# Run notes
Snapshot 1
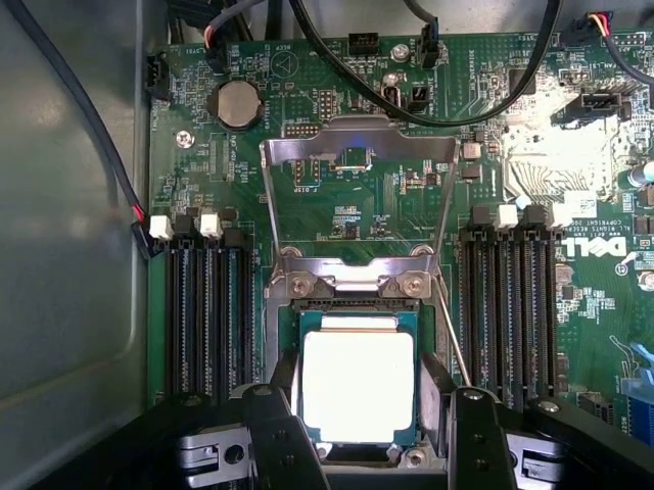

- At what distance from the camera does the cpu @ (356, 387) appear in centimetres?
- 14.4 cm
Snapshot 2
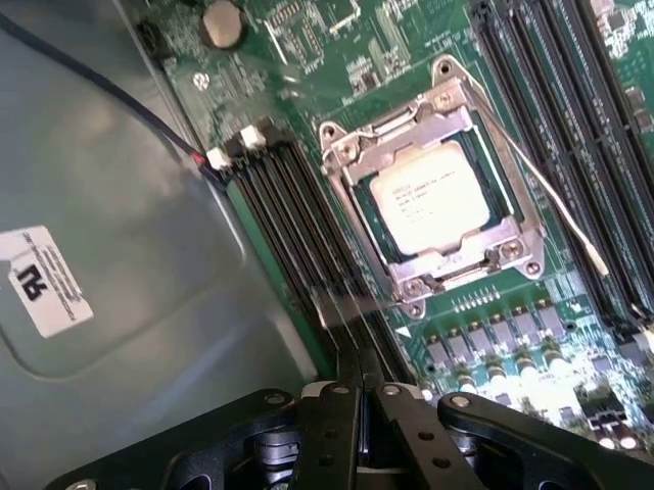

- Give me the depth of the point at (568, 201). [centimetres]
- 16.3 cm
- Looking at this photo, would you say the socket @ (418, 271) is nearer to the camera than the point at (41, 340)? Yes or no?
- no
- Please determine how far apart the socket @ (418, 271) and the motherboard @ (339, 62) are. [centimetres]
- 10.0 cm
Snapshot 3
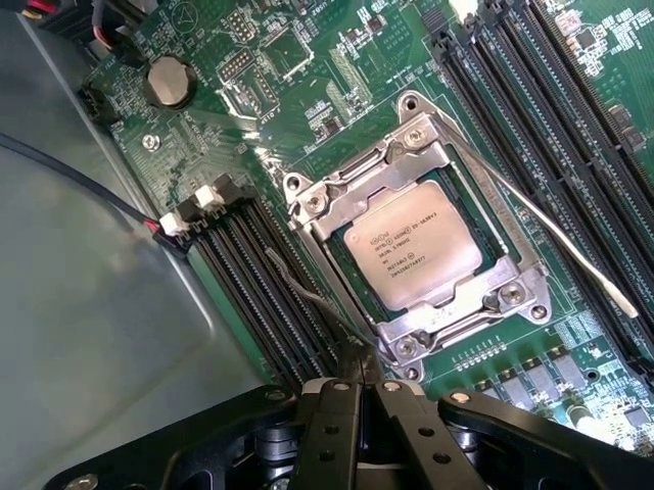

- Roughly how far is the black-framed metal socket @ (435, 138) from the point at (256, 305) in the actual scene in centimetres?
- 10.2 cm
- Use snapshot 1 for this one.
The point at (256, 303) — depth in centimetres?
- 17.1 cm
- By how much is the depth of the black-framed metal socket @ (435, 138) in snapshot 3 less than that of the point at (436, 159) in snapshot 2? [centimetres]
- 2.3 cm
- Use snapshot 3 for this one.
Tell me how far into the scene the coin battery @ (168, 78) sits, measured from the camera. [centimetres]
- 17.0 cm
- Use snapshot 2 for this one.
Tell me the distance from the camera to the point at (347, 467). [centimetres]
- 7.2 cm
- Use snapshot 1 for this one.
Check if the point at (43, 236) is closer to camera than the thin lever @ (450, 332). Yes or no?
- yes
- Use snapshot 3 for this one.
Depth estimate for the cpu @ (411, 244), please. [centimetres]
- 15.4 cm
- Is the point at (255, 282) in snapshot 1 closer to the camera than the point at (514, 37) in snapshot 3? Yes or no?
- no
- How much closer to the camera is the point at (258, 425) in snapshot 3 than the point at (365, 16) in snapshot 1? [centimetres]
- 9.7 cm
